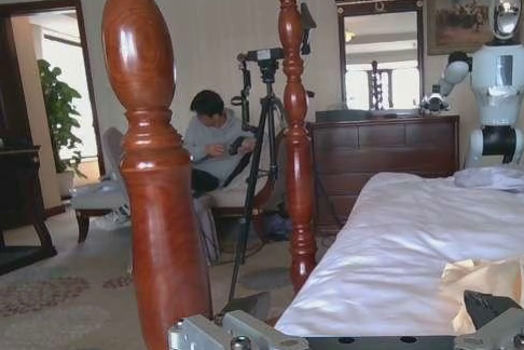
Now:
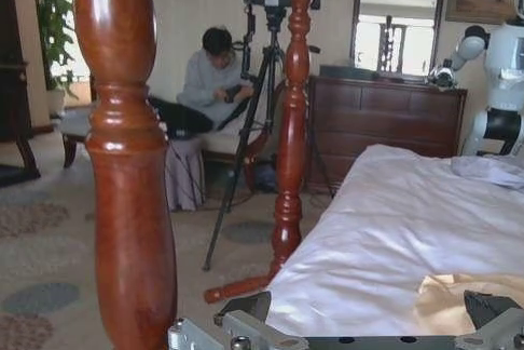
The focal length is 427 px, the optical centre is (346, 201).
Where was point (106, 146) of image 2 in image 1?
[138, 165]
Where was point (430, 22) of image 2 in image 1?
[414, 62]
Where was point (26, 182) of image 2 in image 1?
[43, 259]
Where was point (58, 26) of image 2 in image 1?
[64, 112]
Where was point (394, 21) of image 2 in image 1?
[379, 66]
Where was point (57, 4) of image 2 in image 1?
[63, 92]
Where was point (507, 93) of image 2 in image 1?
[497, 109]
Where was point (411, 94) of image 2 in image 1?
[405, 127]
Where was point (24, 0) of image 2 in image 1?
[32, 90]
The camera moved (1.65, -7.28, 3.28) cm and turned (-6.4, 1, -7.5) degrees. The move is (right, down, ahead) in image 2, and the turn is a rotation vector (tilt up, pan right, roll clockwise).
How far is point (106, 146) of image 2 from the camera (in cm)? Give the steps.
Same point in image 1: (138, 165)
Lens distortion: small
Corrected for the turn = (138, 165) rotated by (6.4, -1, 7.5) degrees = (134, 88)
Parallax in y = 88 - 146 = -58 px
Pixels from centre = 88 - 201 = -113 px
Depth = (focal length * move down - pixels from centre * move ahead) / parallax = (427 * (-7.28) - (-113) * 3.28) / (-58) = (-3108.56 - (-370.64)) / (-58) = -2737.92 / (-58) = 47.2 cm
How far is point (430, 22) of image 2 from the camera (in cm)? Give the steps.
Same point in image 1: (414, 62)
Lens distortion: small
Corrected for the turn = (414, 62) rotated by (6.4, -1, 7.5) degrees = (431, 18)
Parallax in y = 18 - 22 = -4 px, too small to triangulate
Depth by eye ≈ 336.6 cm
